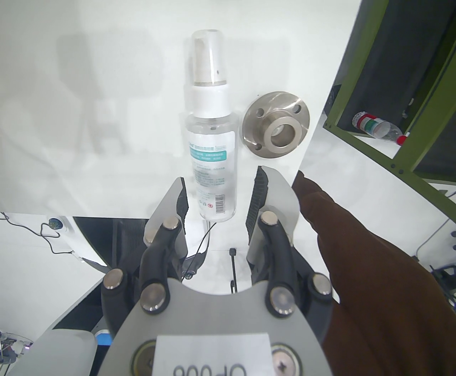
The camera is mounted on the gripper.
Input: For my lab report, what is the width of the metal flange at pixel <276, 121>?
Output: 2in wide.
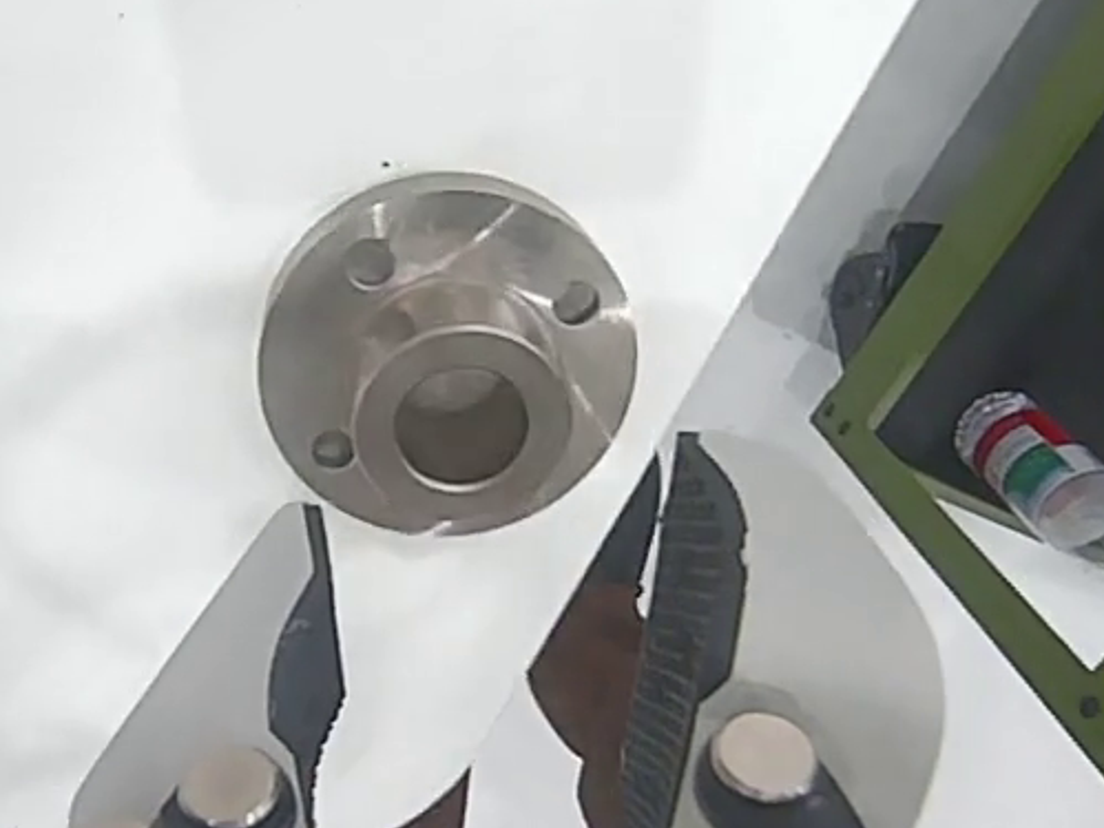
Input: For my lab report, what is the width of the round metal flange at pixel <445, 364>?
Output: 2in wide.
